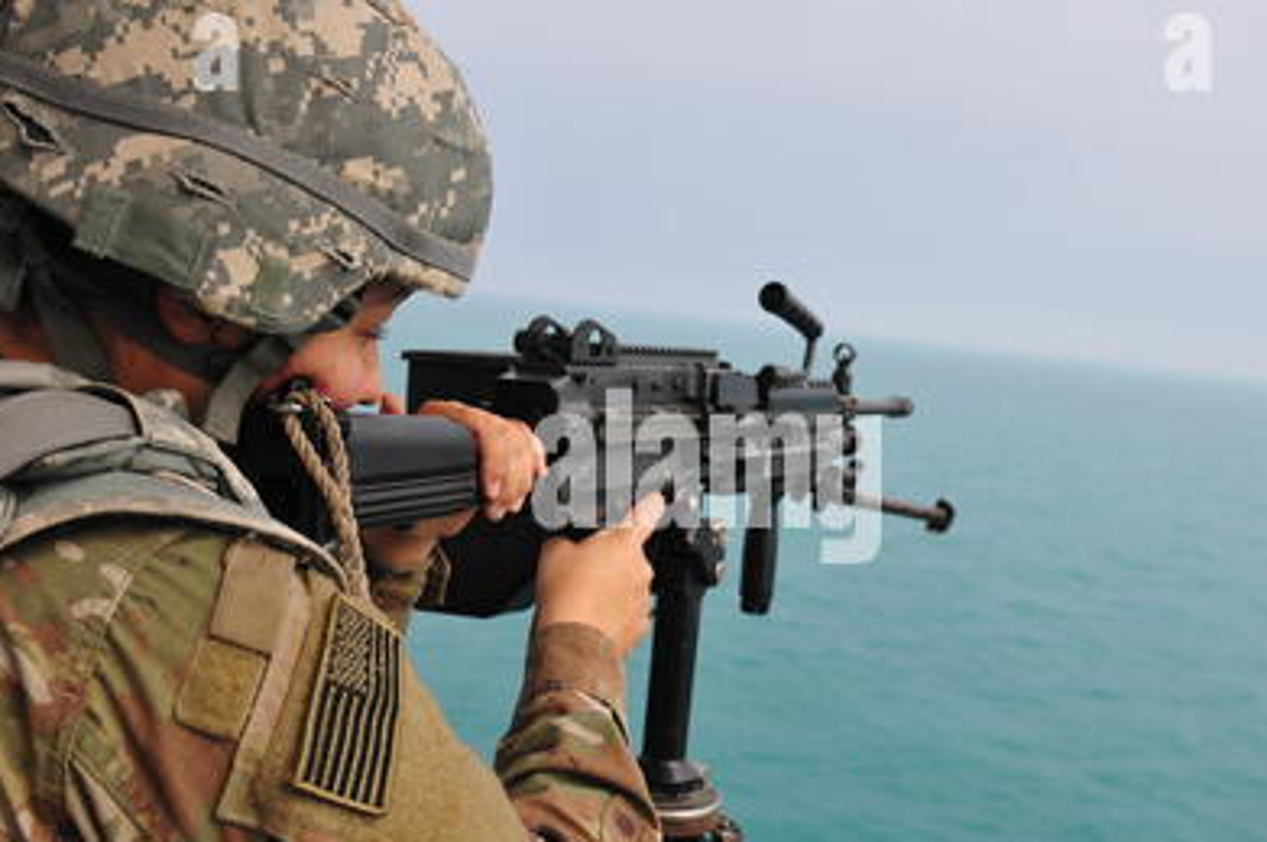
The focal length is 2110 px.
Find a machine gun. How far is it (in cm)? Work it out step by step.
Location: (675, 552)
Edges: (416, 351), (740, 830)
Size in the image = √((740 − 416)² + (830 − 351)²) = 578 px
True size ≈ 44.5 cm
Distance = focal length × true size ÷ size in the image = 2110 × 44.5 ÷ 578 = 162.4 cm
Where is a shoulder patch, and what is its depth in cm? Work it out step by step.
Location: (354, 714)
Edges: (345, 804), (364, 610)
Size in the image = √((364 − 345)² + (804 − 610)²) = 195 px
True size ≈ 8.3 cm
Distance = focal length × true size ÷ size in the image = 2110 × 8.3 ÷ 195 = 89.8 cm
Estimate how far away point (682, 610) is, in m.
1.732
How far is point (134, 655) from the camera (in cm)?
86.7
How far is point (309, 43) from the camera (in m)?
1.024
